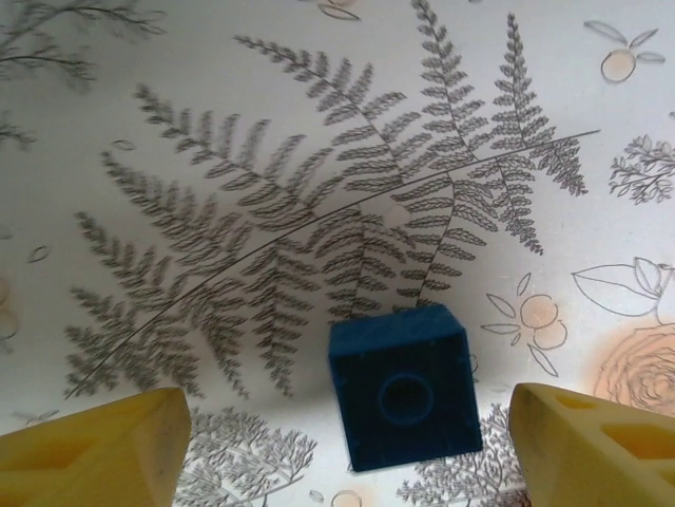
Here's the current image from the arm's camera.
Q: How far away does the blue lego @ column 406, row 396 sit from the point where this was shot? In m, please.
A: 0.098 m
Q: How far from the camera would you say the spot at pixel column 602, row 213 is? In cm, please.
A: 11.0 cm
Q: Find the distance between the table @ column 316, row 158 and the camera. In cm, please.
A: 10.8 cm
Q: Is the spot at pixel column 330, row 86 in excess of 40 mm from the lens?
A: yes
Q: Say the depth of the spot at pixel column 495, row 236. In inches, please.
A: 4.4 in
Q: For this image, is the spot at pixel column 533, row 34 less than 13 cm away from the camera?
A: yes
